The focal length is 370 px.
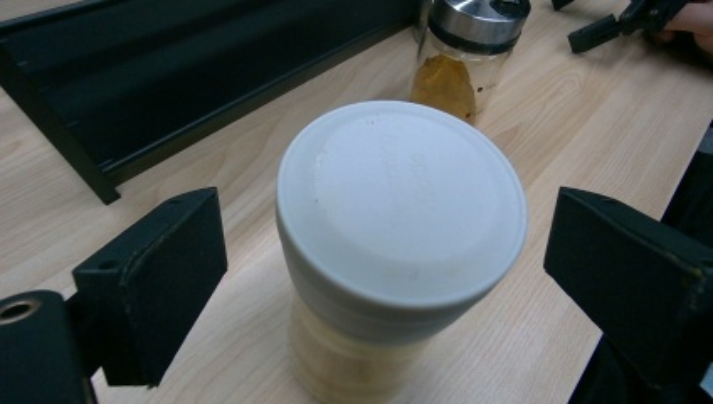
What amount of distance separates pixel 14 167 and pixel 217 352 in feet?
0.59

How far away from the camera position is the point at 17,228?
0.661 feet

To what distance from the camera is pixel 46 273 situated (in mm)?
189

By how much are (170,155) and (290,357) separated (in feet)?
0.52

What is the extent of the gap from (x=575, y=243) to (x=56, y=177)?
0.910 feet

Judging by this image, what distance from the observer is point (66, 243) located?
199 millimetres

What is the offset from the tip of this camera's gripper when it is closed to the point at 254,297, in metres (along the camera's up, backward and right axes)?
(-0.043, -0.081, -0.064)

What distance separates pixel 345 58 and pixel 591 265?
0.972 ft

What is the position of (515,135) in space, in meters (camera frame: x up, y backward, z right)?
(0.054, -0.292, 0.127)

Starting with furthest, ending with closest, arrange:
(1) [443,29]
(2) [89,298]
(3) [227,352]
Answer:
(1) [443,29]
(3) [227,352]
(2) [89,298]

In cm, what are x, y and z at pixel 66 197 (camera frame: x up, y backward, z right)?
(0.3, -21.7, -17.4)

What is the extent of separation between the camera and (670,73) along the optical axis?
14.76 inches

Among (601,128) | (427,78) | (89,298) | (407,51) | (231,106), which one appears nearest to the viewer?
(89,298)

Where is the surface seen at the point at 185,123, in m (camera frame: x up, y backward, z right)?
(0.056, -0.257, -0.121)

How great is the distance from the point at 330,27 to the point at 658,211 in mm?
313

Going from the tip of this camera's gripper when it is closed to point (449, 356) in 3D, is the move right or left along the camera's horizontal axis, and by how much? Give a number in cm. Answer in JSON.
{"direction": "right", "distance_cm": 3.8}

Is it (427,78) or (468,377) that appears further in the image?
(427,78)

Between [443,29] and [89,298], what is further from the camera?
[443,29]

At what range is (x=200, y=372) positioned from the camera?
6.74 inches

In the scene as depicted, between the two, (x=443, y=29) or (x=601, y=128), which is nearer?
(x=443, y=29)

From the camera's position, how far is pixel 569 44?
0.39 meters

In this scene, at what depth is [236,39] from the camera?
1.065ft

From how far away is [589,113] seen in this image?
0.32 m

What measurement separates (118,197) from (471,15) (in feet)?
0.76

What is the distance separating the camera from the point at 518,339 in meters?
0.20

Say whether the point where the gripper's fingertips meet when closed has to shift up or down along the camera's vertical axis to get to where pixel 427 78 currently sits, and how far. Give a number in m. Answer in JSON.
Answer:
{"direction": "up", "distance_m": 0.090}

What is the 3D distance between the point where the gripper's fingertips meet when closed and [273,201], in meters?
0.13
